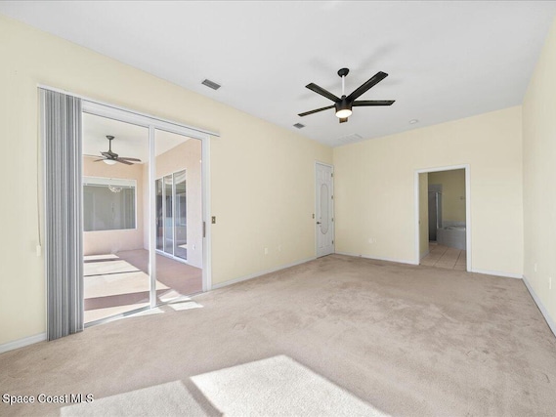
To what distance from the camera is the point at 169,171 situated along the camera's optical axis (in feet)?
15.5

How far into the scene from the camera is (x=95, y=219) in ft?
10.0

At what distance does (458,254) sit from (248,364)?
6.61 meters

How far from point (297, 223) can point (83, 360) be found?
418 centimetres

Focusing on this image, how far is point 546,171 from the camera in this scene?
269 cm

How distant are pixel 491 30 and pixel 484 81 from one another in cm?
122

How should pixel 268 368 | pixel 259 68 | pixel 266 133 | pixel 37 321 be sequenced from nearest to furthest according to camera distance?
pixel 268 368
pixel 37 321
pixel 259 68
pixel 266 133

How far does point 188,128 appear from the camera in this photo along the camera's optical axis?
137 inches

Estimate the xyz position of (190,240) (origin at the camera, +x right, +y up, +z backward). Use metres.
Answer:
(-1.81, -0.66, -4.87)

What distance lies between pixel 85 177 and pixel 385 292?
4.26m

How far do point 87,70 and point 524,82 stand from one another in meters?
5.65

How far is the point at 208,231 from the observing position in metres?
3.77

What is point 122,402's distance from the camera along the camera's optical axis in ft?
5.13

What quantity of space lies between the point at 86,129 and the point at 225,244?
2390mm

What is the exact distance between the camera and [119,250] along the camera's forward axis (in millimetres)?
3781

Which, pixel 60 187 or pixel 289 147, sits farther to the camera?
pixel 289 147

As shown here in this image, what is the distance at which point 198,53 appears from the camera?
2708mm

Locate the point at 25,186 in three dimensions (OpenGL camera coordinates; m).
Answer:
(-2.37, 0.21, -2.21)

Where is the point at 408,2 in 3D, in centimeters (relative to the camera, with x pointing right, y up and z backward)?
(112, 177, -205)

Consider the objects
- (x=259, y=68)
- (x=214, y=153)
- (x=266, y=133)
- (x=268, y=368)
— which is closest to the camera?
(x=268, y=368)

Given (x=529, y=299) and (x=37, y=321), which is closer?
(x=37, y=321)

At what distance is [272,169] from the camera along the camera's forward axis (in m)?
4.89
